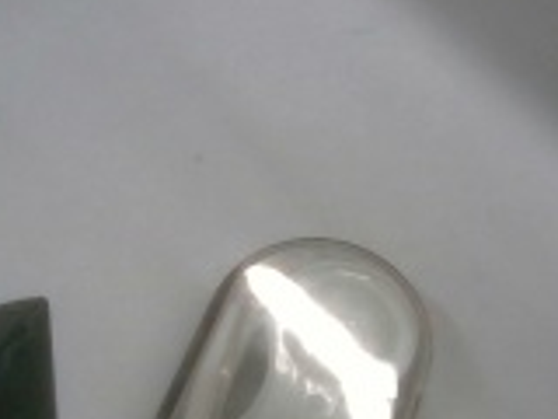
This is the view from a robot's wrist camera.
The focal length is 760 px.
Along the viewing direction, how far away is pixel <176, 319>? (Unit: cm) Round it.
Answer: 15 cm
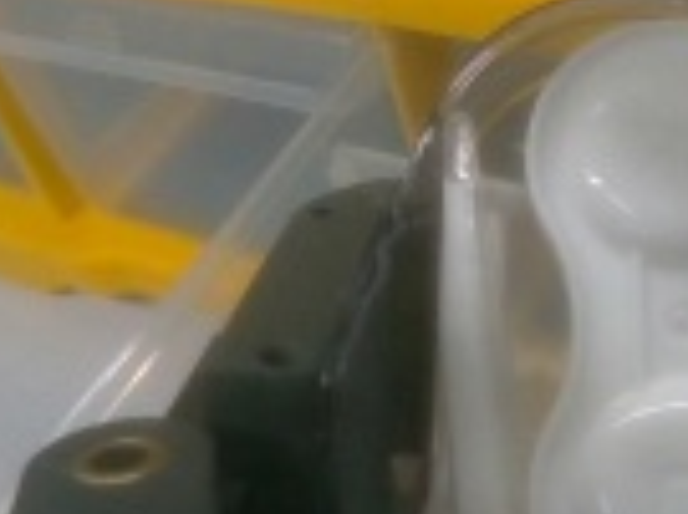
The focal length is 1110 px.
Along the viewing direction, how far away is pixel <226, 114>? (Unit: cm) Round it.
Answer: 24 cm
